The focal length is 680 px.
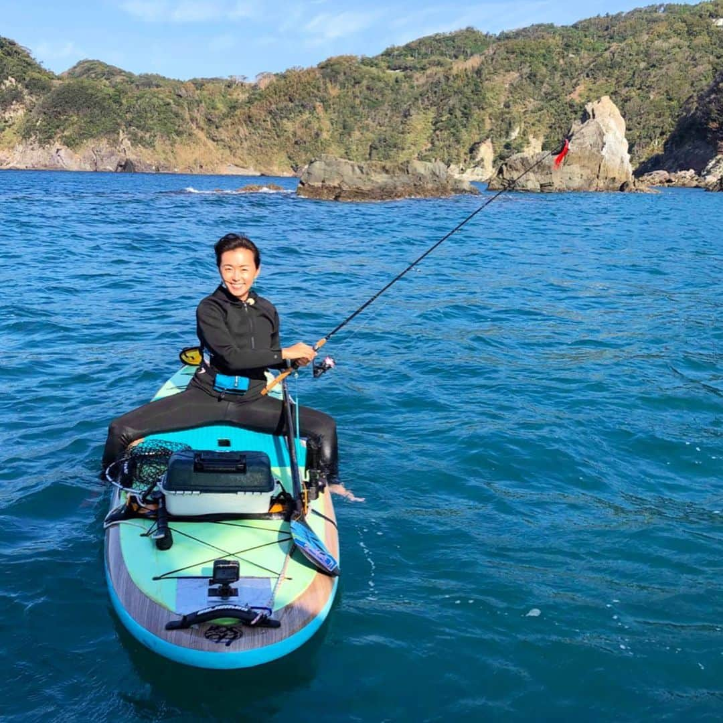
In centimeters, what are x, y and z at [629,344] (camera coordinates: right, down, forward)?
(392, -25, 999)

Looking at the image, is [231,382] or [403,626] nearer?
[403,626]

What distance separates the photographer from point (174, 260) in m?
17.1

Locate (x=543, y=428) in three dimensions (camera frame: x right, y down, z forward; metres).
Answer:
(1.86, 0.69, 6.97)

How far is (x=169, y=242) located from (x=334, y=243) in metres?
4.97

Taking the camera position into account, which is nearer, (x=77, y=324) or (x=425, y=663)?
(x=425, y=663)

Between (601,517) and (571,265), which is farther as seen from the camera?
(571,265)

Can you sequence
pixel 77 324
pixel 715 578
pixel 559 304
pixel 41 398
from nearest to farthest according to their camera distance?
pixel 715 578
pixel 41 398
pixel 77 324
pixel 559 304

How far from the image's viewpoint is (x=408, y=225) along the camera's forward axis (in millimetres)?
27109

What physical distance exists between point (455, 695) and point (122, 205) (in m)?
33.2

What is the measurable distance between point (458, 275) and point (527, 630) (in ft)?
40.7

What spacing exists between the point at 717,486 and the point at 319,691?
13.2ft

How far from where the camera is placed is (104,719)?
324 centimetres

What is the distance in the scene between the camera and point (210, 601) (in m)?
3.56

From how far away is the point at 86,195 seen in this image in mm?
39156

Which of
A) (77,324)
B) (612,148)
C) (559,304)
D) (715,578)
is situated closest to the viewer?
(715,578)

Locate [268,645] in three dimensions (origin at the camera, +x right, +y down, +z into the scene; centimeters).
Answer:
(-47, 143, 344)

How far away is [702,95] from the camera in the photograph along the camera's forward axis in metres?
77.4

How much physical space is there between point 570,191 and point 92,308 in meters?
49.2

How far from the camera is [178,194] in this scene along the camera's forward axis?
138 feet

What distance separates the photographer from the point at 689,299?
1323 centimetres

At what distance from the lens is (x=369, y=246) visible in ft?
68.1

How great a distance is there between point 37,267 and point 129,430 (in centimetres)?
1151
